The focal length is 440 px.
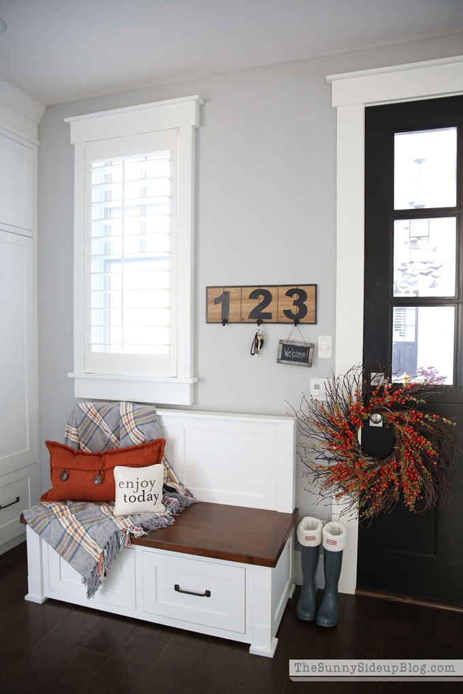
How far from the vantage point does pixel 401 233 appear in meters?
2.18

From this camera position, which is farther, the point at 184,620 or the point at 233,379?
the point at 233,379

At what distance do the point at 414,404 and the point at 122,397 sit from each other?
5.27ft

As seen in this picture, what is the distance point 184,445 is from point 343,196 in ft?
5.10

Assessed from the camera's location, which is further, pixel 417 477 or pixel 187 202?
pixel 187 202

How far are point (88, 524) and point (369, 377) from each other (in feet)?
4.95

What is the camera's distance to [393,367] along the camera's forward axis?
220 centimetres

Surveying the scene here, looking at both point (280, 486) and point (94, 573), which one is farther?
point (280, 486)

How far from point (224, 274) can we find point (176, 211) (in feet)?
1.47

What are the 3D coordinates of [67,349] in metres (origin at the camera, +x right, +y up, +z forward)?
(-1.04, -0.02, 2.80)

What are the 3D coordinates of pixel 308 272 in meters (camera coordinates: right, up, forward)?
(0.40, 0.39, 2.31)

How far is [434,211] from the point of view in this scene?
83.5 inches

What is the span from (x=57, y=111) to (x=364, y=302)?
7.36ft

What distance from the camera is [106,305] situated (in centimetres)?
272

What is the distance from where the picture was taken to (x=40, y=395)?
113 inches

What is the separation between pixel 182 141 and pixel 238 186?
16.1 inches

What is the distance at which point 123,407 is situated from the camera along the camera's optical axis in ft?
8.18

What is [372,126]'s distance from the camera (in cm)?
219

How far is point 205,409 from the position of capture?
251cm

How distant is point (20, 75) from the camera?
2.50 m

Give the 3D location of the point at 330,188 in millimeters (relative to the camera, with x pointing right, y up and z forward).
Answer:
(505, 810, 2260)
